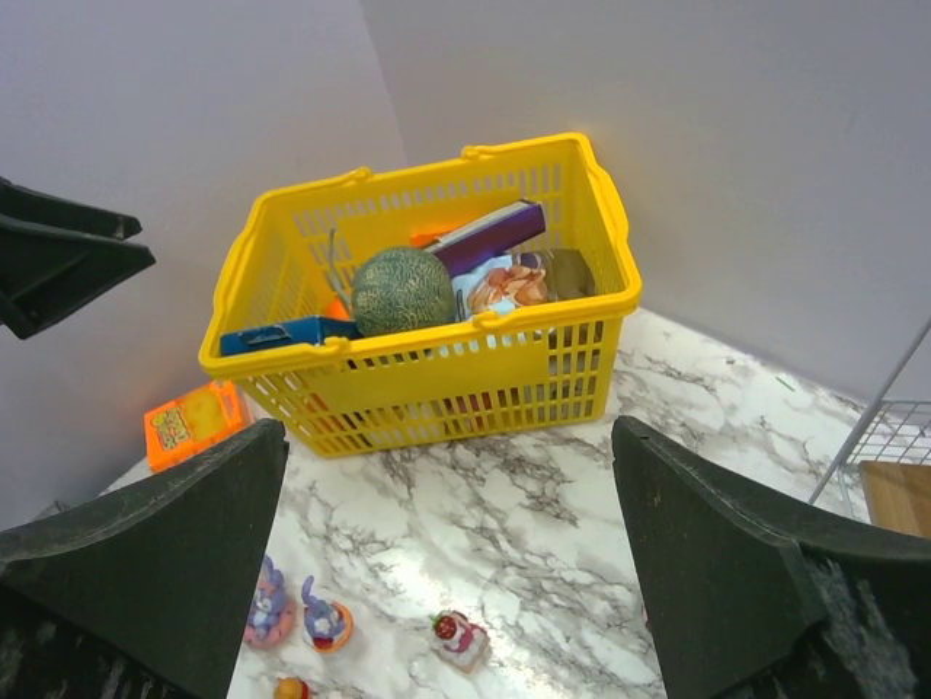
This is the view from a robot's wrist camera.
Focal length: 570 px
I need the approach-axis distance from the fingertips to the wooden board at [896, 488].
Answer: 8.2cm
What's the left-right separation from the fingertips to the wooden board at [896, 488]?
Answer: right by 27.9cm
